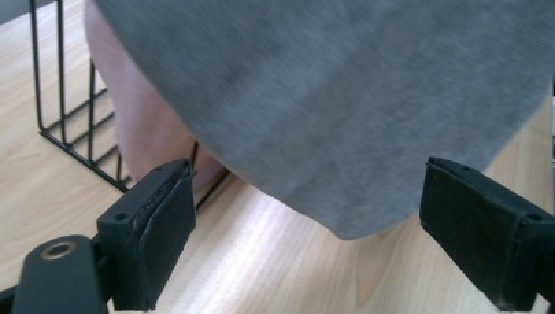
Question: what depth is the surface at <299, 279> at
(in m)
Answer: 0.215

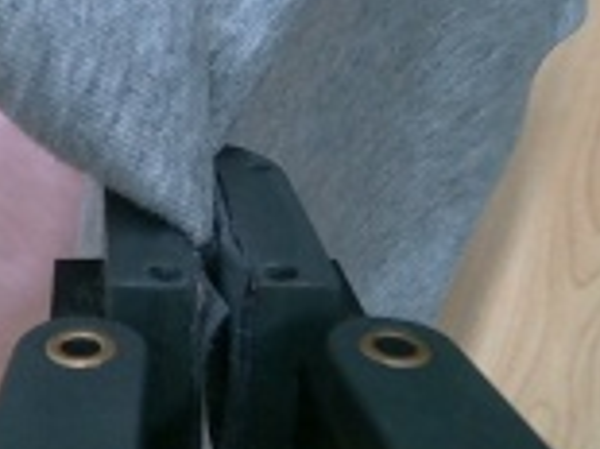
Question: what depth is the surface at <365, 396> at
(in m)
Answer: 0.067

